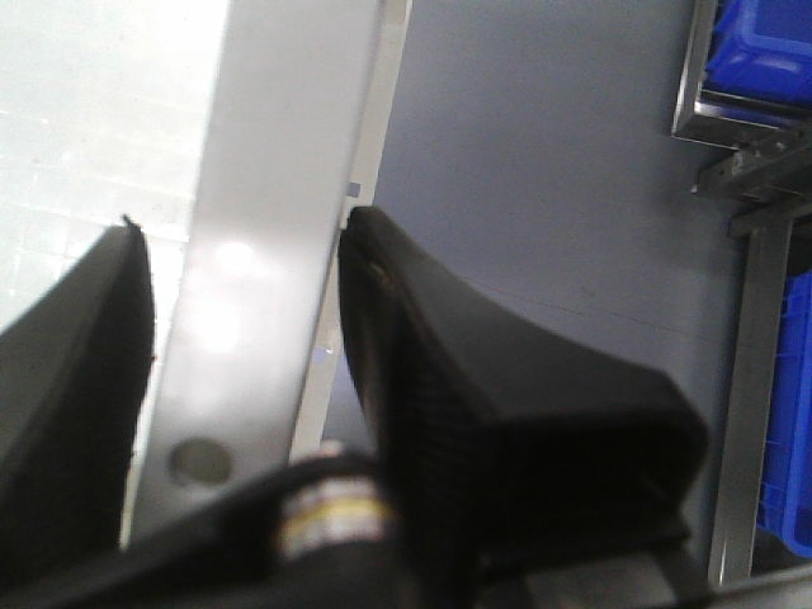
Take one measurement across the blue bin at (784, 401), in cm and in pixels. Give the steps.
Physical size ~ 38.3 cm
Edges: (784, 294), (784, 543)
Apparent size = 543 - 294 = 249 px
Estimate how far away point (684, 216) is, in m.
1.076
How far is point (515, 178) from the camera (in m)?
1.097
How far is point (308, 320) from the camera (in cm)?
9.8
